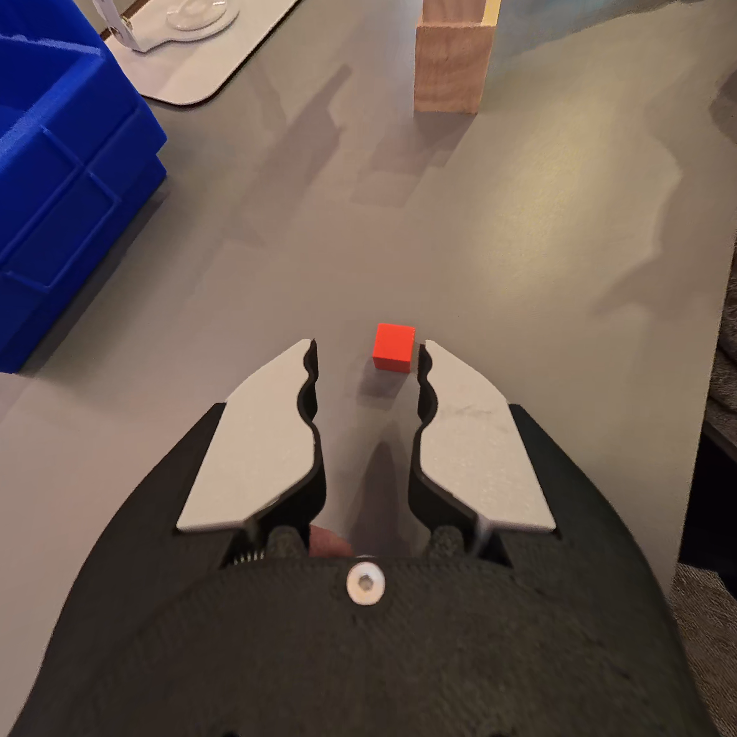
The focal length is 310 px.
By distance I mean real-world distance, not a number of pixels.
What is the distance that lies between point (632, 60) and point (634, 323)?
0.751 ft

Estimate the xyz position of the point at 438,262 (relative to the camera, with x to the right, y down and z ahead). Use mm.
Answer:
(46, -69, 201)

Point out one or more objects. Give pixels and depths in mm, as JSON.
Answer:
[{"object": "small red cube", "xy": [392, 346], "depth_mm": 164}, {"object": "white base plate", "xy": [207, 68], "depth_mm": 290}, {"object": "blue bin", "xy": [60, 179], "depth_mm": 180}]

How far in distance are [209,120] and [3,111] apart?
6.42 inches

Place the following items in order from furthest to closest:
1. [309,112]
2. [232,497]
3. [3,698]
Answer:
[309,112], [3,698], [232,497]

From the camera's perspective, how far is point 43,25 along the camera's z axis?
180 millimetres

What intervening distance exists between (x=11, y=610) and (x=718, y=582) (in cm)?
123.5

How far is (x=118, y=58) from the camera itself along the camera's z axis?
0.31 meters

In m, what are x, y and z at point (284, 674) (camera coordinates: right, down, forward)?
(-0.011, 0.040, 0.040)

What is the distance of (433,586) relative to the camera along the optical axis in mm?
49

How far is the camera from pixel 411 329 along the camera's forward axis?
16.7 centimetres

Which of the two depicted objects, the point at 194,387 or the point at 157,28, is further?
the point at 157,28

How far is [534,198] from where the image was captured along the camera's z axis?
209 millimetres

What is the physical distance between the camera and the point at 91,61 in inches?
7.01

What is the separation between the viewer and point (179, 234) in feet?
0.76

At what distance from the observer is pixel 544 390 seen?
16.8 cm

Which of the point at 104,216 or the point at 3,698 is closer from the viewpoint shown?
the point at 3,698

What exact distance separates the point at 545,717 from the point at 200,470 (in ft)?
0.23
